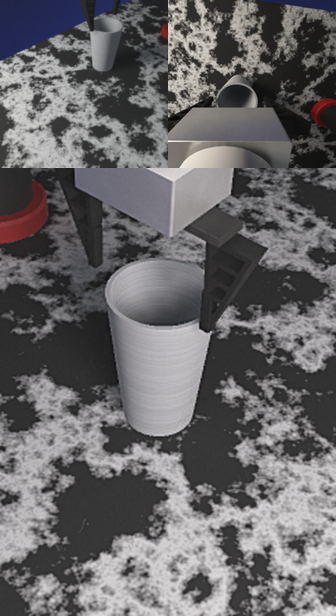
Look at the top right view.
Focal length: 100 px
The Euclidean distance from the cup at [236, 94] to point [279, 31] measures 18.9 cm.
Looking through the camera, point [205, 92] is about 26.9 cm away.
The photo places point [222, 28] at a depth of 22.6 cm.
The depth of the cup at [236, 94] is 25.9 cm.
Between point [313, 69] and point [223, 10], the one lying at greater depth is point [313, 69].
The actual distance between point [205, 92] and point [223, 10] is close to 20.9 cm.
